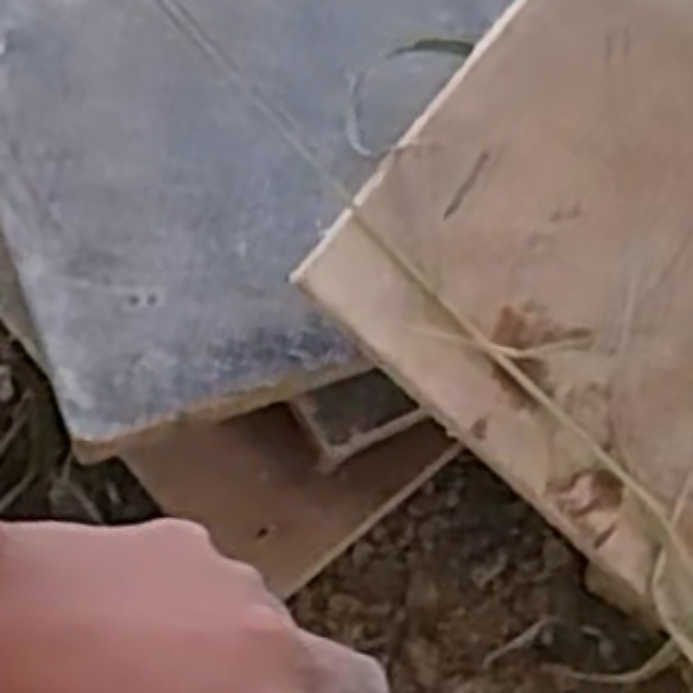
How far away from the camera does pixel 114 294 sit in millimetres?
510

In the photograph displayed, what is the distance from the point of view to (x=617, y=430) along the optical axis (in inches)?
19.75

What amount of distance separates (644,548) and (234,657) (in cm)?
18.5

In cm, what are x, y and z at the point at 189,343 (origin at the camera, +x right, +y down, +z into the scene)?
(-5.5, -0.1, 50.7)

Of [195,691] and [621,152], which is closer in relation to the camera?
[195,691]

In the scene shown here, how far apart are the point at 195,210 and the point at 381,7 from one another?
11.5 centimetres

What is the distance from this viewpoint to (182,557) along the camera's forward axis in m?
0.401

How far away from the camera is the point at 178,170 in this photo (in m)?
0.525

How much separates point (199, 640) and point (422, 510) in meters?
0.194

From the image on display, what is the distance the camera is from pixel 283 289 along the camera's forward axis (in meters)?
0.511

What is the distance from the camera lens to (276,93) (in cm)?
54.3

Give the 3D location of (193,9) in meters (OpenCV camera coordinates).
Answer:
(-0.060, -0.132, 0.556)

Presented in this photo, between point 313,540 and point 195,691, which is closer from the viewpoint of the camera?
point 195,691

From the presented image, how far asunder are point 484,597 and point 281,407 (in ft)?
0.349

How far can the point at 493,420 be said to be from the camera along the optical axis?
48.1cm

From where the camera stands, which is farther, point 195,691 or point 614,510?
point 614,510

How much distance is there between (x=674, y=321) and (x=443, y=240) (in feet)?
0.309

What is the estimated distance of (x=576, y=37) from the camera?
50.1 centimetres

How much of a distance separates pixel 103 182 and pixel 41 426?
0.104 metres

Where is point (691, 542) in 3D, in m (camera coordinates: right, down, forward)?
(0.123, 0.069, 0.510)

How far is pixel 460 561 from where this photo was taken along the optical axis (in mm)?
548
